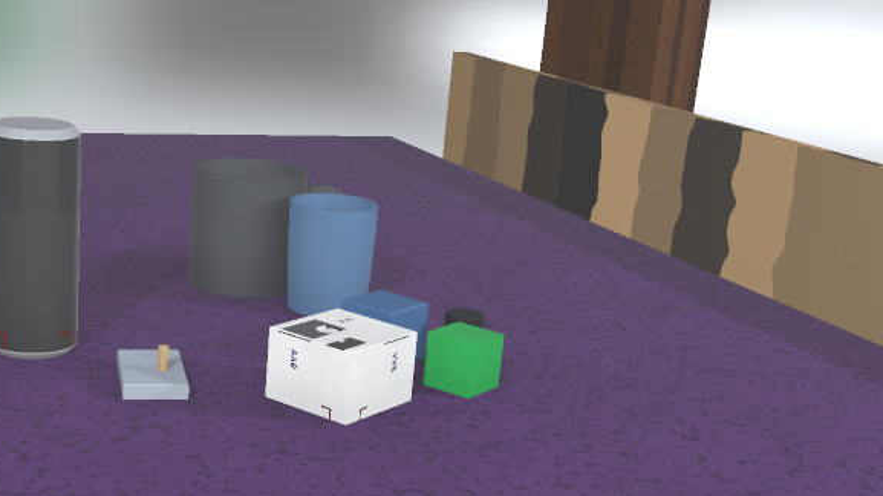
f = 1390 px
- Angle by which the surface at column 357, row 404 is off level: 90°
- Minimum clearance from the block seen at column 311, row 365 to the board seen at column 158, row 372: 4 cm
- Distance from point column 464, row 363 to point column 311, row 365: 10 cm
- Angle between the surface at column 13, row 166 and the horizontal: 90°
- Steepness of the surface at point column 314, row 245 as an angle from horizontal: 88°
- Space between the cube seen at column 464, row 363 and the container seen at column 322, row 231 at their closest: 12 cm
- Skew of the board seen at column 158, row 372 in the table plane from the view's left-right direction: 74°
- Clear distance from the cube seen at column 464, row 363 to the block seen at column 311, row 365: 3 cm
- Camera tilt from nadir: 77°
